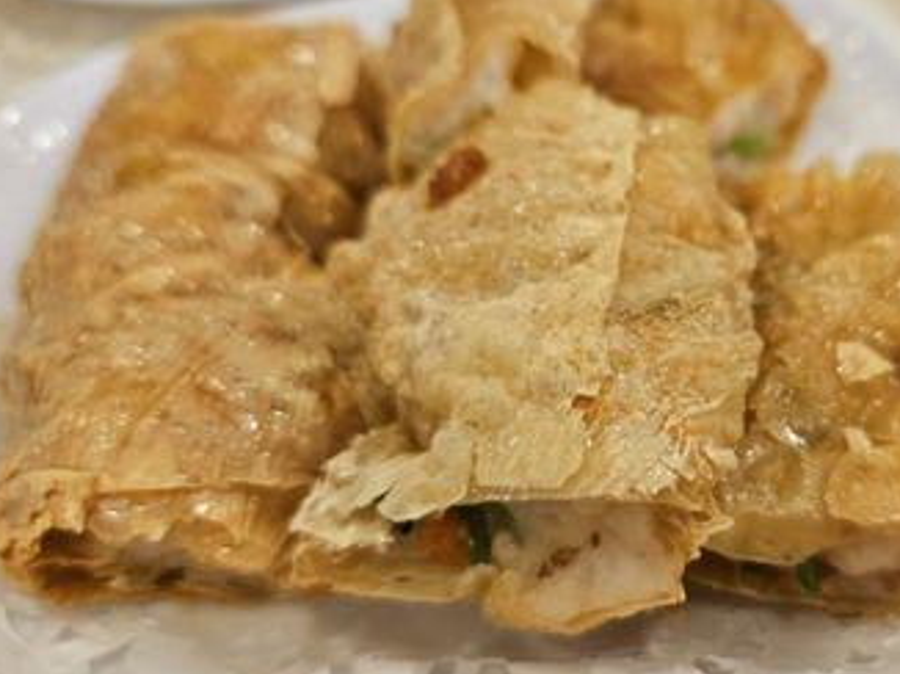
Depth estimate for the fried bean curd sheet roll at pixel (186, 319), please.

approximately 25.3 cm

What's the range from the camera to the surface at (768, 133)?

approximately 30.8 cm

Please report the distance between the lens and the surface at (818, 644).

approximately 24.2 cm

For this image, determine the depth of the surface at (194, 316).

approximately 25.4 cm

I want to know how far the fried bean curd sheet roll at pixel (186, 319) is from the surface at (150, 169).

approximately 3.2 cm

